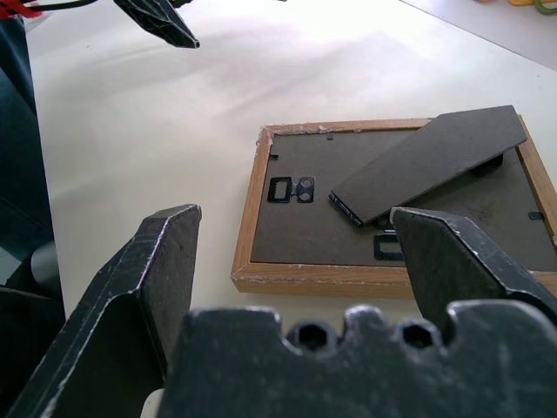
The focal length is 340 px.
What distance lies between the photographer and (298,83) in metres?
0.305

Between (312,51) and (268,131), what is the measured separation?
0.144m

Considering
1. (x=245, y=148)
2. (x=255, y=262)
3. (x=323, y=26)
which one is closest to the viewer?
(x=255, y=262)

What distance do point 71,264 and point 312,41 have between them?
0.960ft

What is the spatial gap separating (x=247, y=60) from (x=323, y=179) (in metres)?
0.197

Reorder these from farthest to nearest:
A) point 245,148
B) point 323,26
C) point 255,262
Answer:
point 323,26 > point 245,148 > point 255,262

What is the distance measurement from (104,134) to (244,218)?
18.8 cm

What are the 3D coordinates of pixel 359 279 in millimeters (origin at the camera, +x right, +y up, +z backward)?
(40, -33, -160)

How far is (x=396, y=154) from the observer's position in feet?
0.646

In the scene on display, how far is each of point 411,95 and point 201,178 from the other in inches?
6.95

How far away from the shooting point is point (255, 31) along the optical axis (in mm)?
375

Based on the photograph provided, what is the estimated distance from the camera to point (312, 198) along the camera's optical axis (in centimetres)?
19.6

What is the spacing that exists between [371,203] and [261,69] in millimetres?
208

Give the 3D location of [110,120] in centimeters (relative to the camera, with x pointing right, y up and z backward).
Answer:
(-15.1, 8.2, -31.5)

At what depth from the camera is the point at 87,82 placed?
367 millimetres

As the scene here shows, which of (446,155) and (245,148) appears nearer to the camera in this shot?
(446,155)

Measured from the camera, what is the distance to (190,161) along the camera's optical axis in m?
0.262

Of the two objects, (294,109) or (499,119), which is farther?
(294,109)

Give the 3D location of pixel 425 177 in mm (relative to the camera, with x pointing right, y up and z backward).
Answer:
(80, 17, -182)

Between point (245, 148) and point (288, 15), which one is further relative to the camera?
point (288, 15)

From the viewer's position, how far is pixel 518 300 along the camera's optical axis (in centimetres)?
5.7

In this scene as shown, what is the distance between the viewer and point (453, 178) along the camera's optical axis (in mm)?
187

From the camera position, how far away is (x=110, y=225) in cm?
23.7
